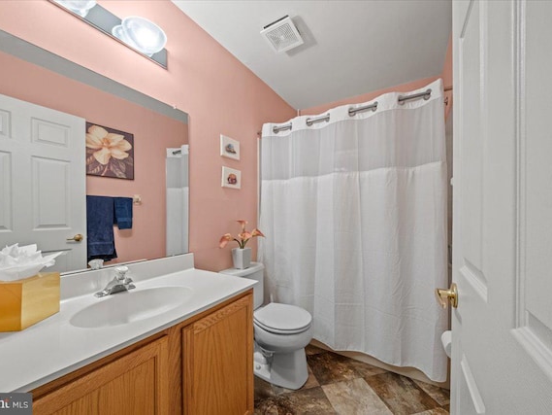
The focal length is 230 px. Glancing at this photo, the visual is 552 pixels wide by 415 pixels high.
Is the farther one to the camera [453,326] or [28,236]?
[28,236]

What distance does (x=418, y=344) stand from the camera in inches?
60.1

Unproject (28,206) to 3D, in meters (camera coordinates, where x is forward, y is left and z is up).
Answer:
(0.89, 0.96, 0.00)

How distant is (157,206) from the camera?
4.36 feet

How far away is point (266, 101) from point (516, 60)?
7.15 feet

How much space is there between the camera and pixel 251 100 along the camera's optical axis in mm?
2091

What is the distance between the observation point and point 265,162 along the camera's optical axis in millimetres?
2144

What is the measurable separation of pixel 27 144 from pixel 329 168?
169 cm

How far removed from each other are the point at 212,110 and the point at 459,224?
1.64m

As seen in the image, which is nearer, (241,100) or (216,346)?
(216,346)

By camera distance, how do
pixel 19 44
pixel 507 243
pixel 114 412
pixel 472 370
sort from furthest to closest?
pixel 19 44 > pixel 114 412 > pixel 472 370 > pixel 507 243

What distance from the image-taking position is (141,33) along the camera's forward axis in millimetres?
1233

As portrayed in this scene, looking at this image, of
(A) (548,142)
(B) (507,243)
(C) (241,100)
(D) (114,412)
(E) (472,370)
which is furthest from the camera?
(C) (241,100)

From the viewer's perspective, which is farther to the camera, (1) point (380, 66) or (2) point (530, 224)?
(1) point (380, 66)

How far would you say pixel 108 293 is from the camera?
1.01m

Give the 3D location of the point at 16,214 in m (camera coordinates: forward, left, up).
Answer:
(0.86, 0.98, -0.03)

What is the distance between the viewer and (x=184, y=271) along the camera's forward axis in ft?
4.63

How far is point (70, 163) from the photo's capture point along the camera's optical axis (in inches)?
38.9

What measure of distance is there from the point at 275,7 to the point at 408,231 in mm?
1693

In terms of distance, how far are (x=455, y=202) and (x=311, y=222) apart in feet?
4.26

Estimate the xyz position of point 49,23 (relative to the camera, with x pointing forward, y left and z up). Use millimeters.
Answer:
(966, 957, 777)

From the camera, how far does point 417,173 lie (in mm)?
1529

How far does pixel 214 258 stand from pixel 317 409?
1.13 m
